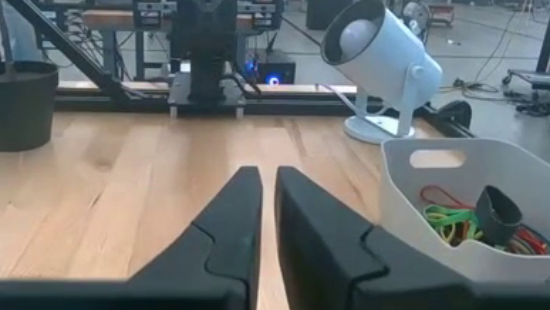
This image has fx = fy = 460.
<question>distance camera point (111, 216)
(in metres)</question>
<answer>0.451 metres</answer>
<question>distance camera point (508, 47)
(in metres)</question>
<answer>3.841 metres</answer>
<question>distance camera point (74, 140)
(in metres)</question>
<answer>0.621 metres</answer>
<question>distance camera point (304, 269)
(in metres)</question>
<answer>0.086 metres</answer>
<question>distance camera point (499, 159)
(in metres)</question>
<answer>0.489 metres</answer>
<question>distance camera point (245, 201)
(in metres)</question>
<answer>0.087 metres</answer>
